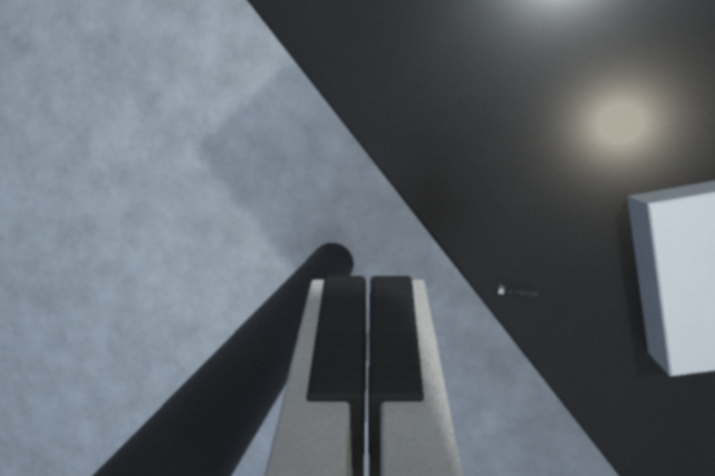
Ignoring sideways offset, the box at column 701, row 279 is ahead of the fingertips along the gripper's pointing direction by ten centimetres.
Ignoring sideways offset, the surface at column 589, row 287 is ahead of the fingertips along the gripper's pointing direction by thirteen centimetres.
Ignoring sideways offset, the surface at column 660, row 288 is ahead of the fingertips along the gripper's pointing direction by ten centimetres.
